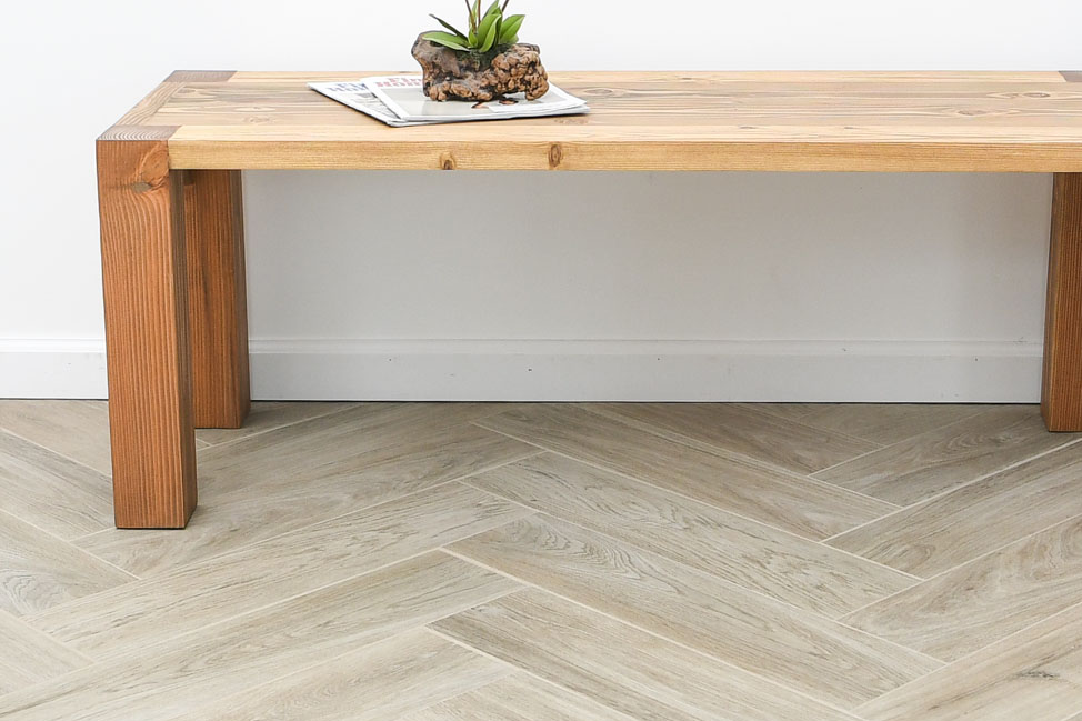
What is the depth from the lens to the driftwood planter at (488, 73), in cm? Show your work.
Edge pixels: (415, 59), (545, 69)
Real size parallel to the image plane ≈ 19.0 cm
Size in pixels = √((545 − 415)² + (69 − 59)²) = 130 px
Focal length ≈ 1530 px
Depth = focal length × real size ÷ size in pixels = 1530 × 19.0 ÷ 130 = 223.6 cm
